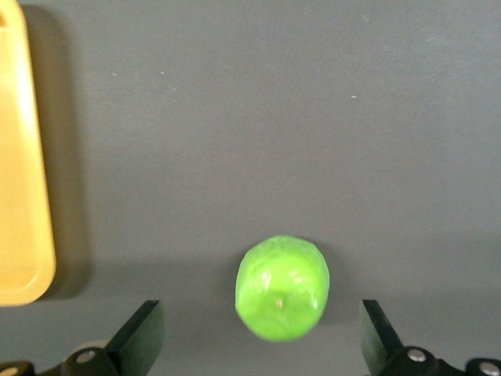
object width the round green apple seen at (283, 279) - 7 cm
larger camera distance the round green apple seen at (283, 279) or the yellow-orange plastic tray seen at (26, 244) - the yellow-orange plastic tray
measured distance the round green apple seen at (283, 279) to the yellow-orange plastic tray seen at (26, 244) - 25 cm
